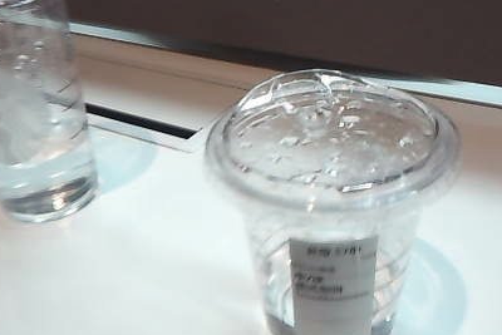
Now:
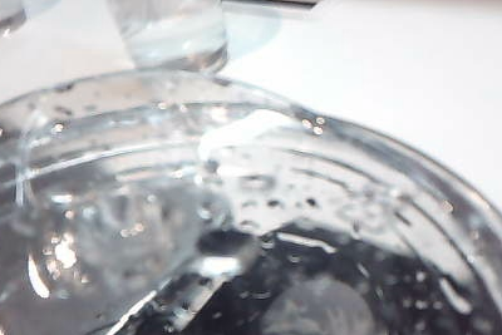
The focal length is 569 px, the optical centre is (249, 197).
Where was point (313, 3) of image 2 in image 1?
[191, 131]
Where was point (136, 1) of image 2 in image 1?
out of view
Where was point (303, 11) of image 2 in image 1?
[180, 139]
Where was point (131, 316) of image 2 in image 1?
out of view
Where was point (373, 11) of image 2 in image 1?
hidden
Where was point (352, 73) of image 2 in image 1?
[210, 221]
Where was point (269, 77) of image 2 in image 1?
[132, 217]
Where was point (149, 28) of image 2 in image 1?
[10, 168]
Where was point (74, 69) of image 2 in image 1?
out of view
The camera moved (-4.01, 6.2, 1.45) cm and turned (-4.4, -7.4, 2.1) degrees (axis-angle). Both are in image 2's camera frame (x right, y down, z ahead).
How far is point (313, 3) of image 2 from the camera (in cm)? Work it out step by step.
Same point in image 1: (191, 131)
Lens distortion: small
With the camera's turn undone = (191, 131) rotated by (4.4, 7.4, -2.1) degrees = (261, 87)
Parallax in y = 87 − 3 = 84 px
Pixels from centre = 87 − 197 = -110 px
Depth = (focal length × move down − pixels from centre × move ahead) / parallax = (569 × 6.2 − (-110) × 1.45) / 84 = (3527.8 − (-159.5)) / 84 = 3687.3 / 84 = 43.9 cm
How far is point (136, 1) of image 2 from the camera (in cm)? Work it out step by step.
Same point in image 1: out of view, so can't triangulate
Estimated depth ≈ 33.5 cm
